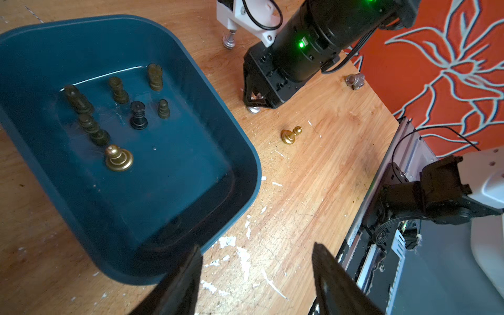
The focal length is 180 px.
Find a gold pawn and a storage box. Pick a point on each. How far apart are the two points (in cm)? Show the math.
Gold pawn: at (290, 135), depth ~ 30.6 cm
Storage box: at (218, 122), depth ~ 23.0 cm
Gap across the image ~ 10.9 cm
Depth gap = 30.6 - 23.0 = 7.6 cm
Straight-line distance = sqrt(gap across the image**2 + depth gap**2) = sqrt(10.9**2 + 7.6**2) = 13.3 cm
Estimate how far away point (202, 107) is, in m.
0.240
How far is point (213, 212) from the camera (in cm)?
22.7
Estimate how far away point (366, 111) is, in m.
0.459
